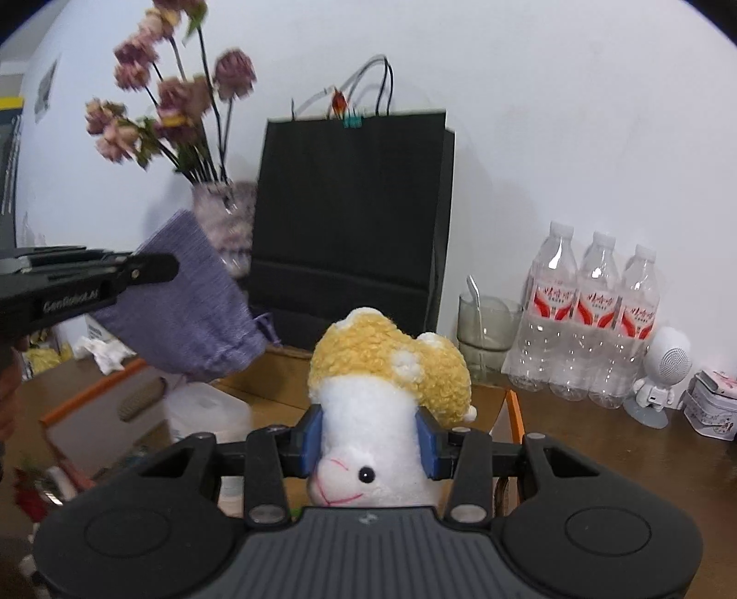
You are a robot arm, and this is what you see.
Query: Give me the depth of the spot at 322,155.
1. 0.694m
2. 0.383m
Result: 2. 0.383m
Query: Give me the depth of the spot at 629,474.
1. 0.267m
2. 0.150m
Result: 1. 0.267m
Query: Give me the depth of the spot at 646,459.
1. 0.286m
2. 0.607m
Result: 1. 0.286m
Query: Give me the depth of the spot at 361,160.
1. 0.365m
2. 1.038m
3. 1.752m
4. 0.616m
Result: 1. 0.365m
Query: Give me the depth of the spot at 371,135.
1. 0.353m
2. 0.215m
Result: 1. 0.353m
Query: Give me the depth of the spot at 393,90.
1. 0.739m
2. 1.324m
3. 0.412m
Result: 3. 0.412m
